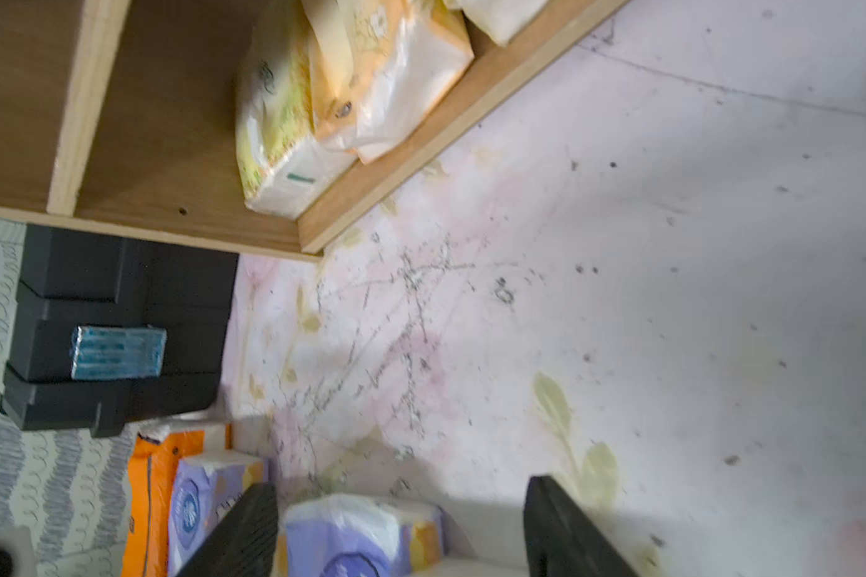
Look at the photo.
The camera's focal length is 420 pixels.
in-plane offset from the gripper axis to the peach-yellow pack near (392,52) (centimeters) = left: 0.4; up: 8.3
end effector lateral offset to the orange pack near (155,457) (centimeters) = left: 22.7
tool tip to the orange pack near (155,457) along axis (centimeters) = 20.9
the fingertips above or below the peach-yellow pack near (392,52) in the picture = below
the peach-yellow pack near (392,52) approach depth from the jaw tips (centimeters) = 14.4
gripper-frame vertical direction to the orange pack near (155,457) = down
